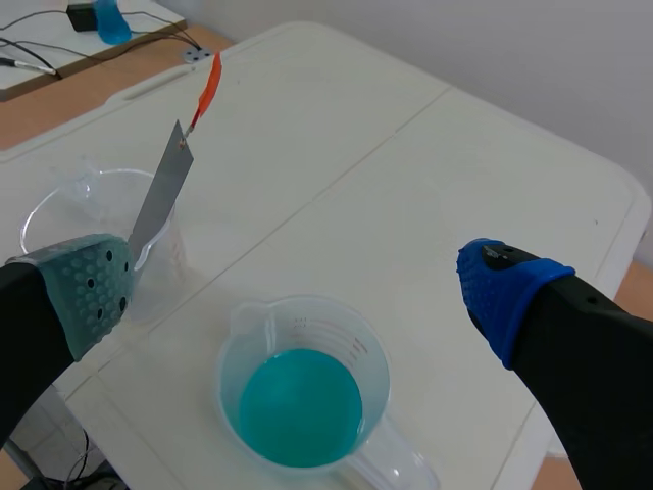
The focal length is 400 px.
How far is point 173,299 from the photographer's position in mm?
326

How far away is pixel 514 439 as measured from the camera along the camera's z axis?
0.29 meters

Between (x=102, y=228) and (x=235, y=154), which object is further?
(x=235, y=154)

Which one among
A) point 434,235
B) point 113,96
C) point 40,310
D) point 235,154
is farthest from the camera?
point 113,96

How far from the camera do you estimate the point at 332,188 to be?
1.364 feet

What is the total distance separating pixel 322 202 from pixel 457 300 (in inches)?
6.27

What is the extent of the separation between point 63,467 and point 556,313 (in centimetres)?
57.8

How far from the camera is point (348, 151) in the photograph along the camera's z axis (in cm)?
45.1

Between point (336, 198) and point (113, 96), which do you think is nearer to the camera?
point (336, 198)

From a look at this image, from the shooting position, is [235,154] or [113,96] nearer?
[235,154]

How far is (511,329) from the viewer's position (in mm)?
90

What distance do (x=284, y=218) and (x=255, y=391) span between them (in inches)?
6.68

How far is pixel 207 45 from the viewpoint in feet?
3.10

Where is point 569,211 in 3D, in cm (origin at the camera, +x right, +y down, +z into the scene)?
(25.4, -3.3, 42.4)

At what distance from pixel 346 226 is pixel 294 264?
0.221ft

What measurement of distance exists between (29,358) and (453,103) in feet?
1.75

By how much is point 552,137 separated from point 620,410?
20.17 inches

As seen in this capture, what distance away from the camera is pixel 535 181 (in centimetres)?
44.7

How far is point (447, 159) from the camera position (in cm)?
45.6

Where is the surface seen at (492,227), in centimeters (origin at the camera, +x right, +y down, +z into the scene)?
(16.2, -1.6, 40.4)

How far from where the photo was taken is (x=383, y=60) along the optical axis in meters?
0.57

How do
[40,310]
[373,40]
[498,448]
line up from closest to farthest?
1. [40,310]
2. [498,448]
3. [373,40]

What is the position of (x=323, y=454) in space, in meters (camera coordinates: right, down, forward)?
(-0.005, 0.136, 0.253)
